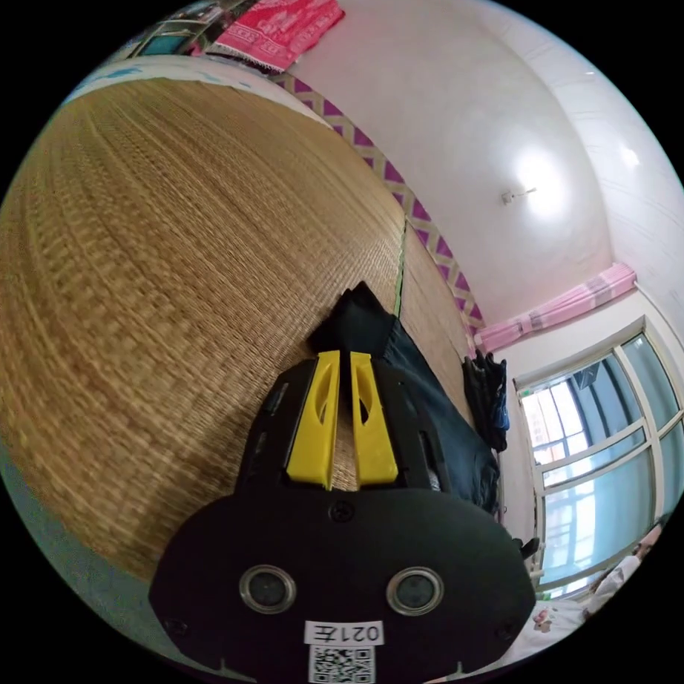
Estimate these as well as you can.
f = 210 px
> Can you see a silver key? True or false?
false
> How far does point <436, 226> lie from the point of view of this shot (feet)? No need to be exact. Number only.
6
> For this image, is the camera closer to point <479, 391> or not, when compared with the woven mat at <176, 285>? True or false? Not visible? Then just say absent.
false
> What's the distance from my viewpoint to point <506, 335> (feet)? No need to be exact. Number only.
6
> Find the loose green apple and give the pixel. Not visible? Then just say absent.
absent
